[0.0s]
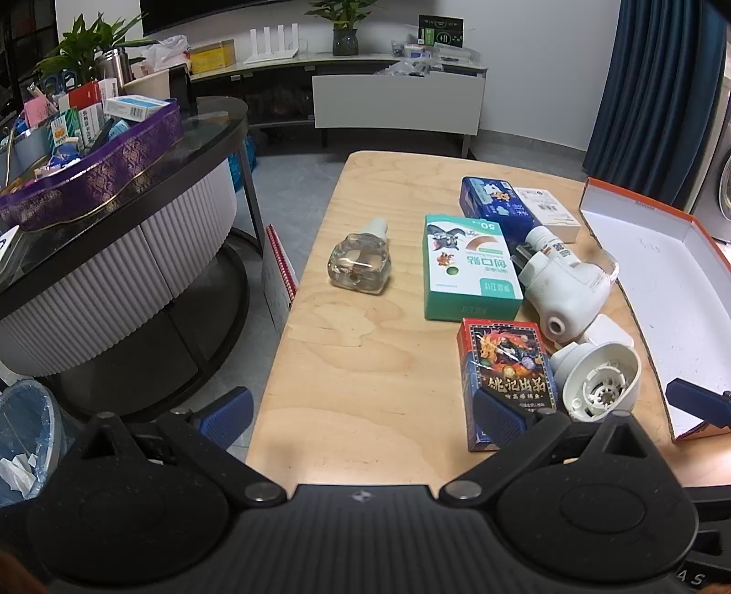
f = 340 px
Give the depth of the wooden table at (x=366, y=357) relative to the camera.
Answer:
Around 23.1cm
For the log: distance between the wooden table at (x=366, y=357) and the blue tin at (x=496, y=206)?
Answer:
Around 20.1cm
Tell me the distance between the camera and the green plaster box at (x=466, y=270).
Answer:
Around 24.4cm
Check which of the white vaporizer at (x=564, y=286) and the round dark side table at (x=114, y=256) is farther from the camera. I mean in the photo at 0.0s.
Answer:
The round dark side table
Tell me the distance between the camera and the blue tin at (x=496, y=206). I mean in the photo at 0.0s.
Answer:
Around 30.6cm
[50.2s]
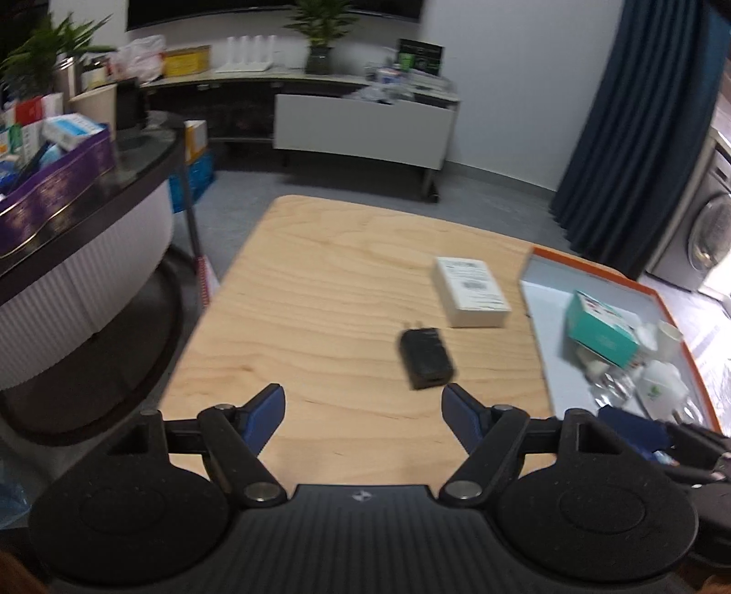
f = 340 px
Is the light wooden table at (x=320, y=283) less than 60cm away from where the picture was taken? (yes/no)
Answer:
Yes
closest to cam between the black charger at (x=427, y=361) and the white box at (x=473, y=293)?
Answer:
The black charger
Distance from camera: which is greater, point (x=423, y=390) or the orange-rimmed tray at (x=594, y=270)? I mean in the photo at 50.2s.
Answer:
The orange-rimmed tray at (x=594, y=270)
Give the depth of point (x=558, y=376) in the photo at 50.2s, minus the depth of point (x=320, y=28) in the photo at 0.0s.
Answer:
-84.2cm
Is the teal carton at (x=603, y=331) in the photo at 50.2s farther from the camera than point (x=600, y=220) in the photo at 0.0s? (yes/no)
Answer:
No
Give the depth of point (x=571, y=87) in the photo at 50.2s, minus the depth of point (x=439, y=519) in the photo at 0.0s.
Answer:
110.8cm
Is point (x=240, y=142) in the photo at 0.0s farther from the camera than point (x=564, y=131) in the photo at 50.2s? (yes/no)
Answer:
No
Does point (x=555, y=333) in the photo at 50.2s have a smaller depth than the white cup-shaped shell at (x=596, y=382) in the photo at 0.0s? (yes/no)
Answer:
No
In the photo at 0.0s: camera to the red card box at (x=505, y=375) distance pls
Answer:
Around 19.7cm
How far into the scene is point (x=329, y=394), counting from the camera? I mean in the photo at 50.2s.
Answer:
Around 24.7cm
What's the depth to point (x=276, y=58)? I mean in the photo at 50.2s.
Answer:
Around 116.9cm
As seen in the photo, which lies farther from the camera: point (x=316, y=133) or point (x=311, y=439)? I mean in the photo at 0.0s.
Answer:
Point (x=316, y=133)
